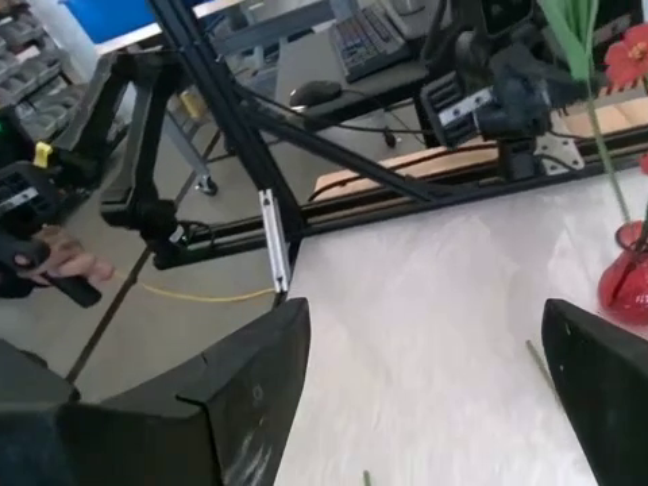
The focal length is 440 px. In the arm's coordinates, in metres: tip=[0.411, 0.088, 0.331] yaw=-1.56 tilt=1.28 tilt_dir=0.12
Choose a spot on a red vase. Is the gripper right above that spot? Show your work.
Red vase: at (635, 285)
Going straight down, the gripper lands: below the image
Offset right in the image ≈ 0.150 m
Offset up in the image ≈ 0.231 m
Image right, in the arm's axes = (cos(yaw), sin(yaw)) = (cos(-1.56), sin(-1.56)) = (0.011, -1.000)
Image up, in the arm's axes = (-sin(yaw), cos(yaw)) = (1.000, 0.011)
Move = offset right · image right + offset up · image up = 0.150 · (0.011, -1.000) + 0.231 · (1.000, 0.011) = (0.233, -0.147) m
New position = tip + move = (0.411, 0.088) + (0.233, -0.147) = (0.644, -0.059) m
Distance to move = √(0.233² + (-0.147)²) = 0.275 m
Lined up (within 0.02 m)? 0.275 ≥ 0.02, so no
